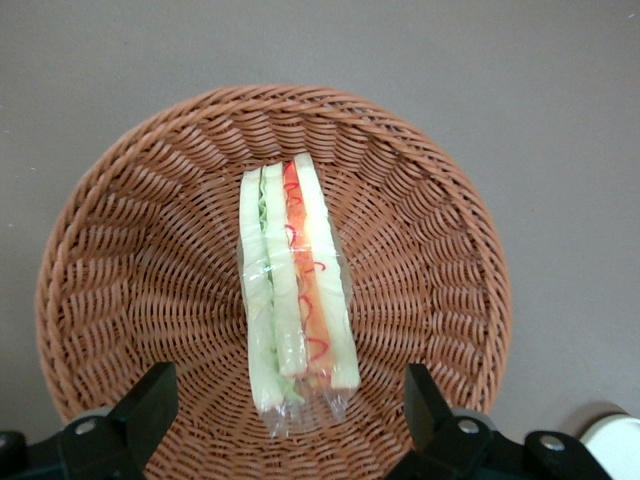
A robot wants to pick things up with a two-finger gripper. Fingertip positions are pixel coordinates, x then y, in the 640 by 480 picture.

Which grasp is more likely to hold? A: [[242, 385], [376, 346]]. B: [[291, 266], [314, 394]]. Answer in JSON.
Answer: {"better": "A", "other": "slips"}

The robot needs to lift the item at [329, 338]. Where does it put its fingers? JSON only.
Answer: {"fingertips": [[239, 351], [366, 311]]}

